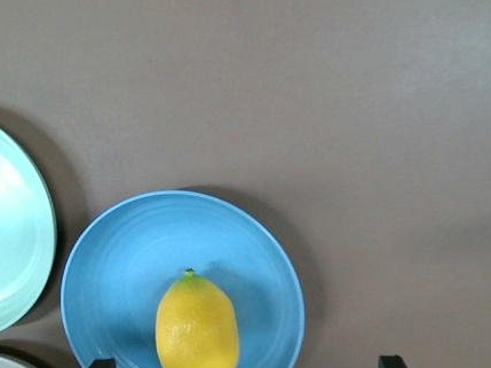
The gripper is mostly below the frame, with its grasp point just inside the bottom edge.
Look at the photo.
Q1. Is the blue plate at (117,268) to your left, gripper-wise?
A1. Yes.

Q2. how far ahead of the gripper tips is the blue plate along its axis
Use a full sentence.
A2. In the gripper's forward direction, the gap from the tips to the blue plate measures 21 centimeters.

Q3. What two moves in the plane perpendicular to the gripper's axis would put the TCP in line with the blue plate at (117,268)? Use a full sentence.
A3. The sideways and vertical offset from the gripper's axis to the blue plate at (117,268) is 12 centimeters to the left and 2 centimeters down.

